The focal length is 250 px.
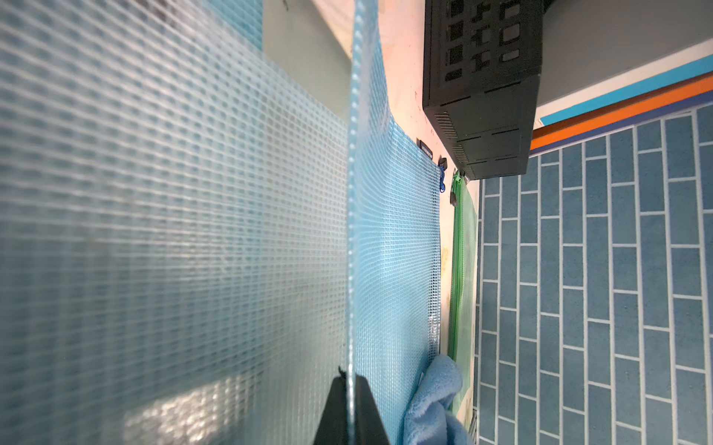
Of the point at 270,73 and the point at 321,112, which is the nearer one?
the point at 270,73

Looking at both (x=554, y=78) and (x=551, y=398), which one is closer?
(x=554, y=78)

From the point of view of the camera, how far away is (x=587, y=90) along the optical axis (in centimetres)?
22.9

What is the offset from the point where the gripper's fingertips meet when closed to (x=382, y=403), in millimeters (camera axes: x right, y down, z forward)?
(22, 53, 71)

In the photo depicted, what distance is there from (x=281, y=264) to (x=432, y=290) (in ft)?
0.700

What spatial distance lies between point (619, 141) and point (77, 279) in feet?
2.740

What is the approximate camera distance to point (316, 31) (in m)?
0.107

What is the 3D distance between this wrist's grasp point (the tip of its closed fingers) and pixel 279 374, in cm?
2.6

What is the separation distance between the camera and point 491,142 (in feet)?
0.958

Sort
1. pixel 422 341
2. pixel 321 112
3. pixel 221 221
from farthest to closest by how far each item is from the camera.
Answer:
pixel 422 341 > pixel 321 112 > pixel 221 221

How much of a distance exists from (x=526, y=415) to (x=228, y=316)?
2.609 ft

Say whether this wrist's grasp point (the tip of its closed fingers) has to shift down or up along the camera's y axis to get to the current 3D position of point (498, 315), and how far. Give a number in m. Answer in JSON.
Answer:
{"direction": "down", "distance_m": 0.140}

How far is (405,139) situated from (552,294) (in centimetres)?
61.9

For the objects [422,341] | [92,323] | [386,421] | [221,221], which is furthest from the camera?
[422,341]

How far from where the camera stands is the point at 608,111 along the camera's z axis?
0.258m

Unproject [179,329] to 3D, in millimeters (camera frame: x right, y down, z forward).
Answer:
(-44, 23, 65)

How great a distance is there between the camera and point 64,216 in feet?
0.159

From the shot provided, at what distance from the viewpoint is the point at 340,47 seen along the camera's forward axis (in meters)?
0.123

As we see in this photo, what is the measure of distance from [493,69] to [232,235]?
23.8 centimetres

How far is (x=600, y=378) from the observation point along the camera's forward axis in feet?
1.737

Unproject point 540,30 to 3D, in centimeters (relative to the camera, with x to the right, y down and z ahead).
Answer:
(14.5, -14.7, 18.9)

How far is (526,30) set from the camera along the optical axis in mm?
194

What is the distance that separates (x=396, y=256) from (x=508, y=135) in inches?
8.13

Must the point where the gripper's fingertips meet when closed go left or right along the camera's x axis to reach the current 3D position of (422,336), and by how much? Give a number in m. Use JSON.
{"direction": "right", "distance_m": 0.070}

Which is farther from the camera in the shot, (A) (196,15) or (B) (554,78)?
(B) (554,78)

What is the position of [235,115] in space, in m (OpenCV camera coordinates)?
(-0.035, -0.035, 0.076)

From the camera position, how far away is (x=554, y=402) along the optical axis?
0.571m
